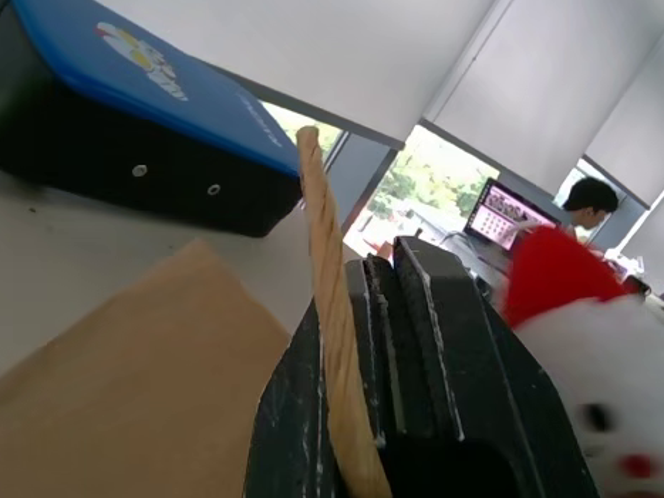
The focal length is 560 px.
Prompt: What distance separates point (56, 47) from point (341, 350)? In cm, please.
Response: Roughly 43 cm

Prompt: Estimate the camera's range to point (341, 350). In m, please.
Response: Roughly 0.06 m

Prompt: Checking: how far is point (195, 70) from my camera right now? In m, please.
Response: Roughly 0.61 m

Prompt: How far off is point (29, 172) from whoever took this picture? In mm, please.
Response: Roughly 441 mm

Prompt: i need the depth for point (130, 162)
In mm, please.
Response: Roughly 480 mm

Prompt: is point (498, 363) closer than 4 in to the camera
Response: Yes

